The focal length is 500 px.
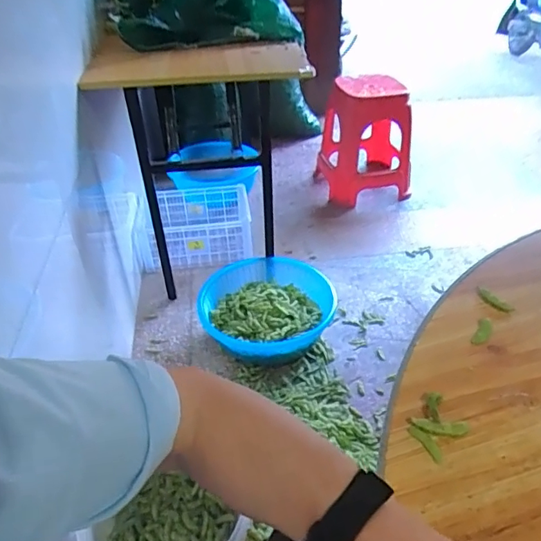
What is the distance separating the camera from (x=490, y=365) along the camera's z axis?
51.6 centimetres

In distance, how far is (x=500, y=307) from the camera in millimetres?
585

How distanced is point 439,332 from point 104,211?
1833 millimetres

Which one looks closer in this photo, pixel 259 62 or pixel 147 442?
pixel 147 442

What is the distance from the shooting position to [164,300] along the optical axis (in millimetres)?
1842

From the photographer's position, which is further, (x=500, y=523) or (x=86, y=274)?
(x=86, y=274)

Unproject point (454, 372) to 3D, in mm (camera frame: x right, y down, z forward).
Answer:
(191, 106, 510)

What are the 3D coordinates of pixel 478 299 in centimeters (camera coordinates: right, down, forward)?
(25.1, 3.5, 59.8)

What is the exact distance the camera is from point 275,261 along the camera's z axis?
1726 millimetres

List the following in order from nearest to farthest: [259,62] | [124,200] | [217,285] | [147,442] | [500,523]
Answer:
1. [147,442]
2. [500,523]
3. [259,62]
4. [217,285]
5. [124,200]

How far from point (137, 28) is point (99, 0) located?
0.44m

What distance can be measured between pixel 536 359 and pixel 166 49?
1396mm

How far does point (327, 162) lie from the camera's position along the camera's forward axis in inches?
97.96

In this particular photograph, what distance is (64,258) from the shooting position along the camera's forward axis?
1824mm

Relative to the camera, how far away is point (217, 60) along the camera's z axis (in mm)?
1460

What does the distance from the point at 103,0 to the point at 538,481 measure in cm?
184.8

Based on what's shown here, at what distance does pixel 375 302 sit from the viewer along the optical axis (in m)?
1.76

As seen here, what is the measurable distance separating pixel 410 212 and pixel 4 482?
216.1cm

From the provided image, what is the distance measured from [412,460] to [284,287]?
1256mm

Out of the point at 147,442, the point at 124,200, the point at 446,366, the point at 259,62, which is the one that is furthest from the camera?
the point at 124,200

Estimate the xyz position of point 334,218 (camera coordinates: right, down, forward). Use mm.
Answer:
(274, -220, 2171)

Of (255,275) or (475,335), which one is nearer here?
(475,335)

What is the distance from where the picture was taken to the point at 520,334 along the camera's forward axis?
550mm
